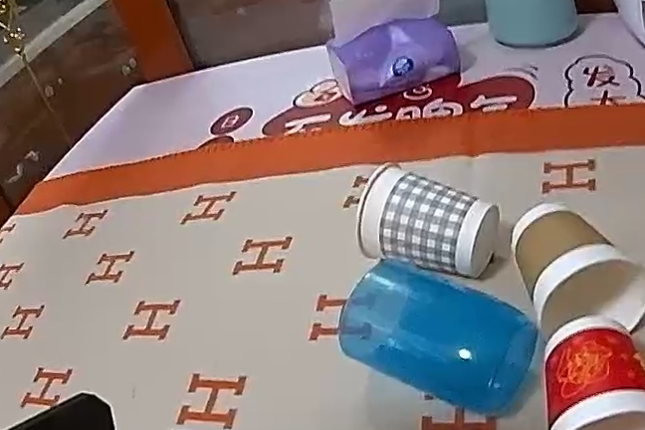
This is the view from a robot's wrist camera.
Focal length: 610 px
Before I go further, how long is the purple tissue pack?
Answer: It measures roughly 5.6 inches.
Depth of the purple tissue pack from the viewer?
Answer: I'd say 25.5 inches.
